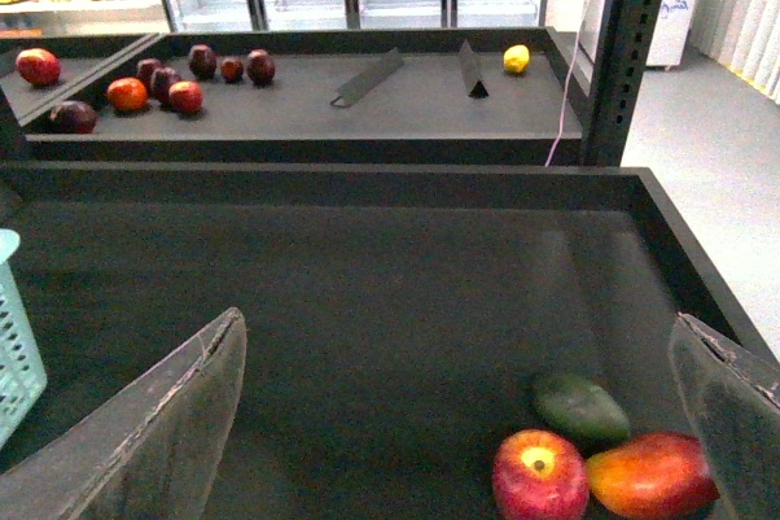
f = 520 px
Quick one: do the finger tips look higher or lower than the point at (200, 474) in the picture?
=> Higher
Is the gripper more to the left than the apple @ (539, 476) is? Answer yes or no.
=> Yes
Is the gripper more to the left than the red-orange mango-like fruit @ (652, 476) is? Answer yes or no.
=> Yes
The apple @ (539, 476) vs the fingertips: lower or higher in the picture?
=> Lower
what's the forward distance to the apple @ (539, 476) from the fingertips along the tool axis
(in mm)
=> 179 mm
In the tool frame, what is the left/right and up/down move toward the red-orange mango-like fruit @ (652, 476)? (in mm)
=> 191 mm to the right; 336 mm down
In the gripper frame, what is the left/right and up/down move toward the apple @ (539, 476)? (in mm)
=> 93 mm to the right; 323 mm down
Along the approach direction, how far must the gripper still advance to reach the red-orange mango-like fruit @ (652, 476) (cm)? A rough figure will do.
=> 19 cm
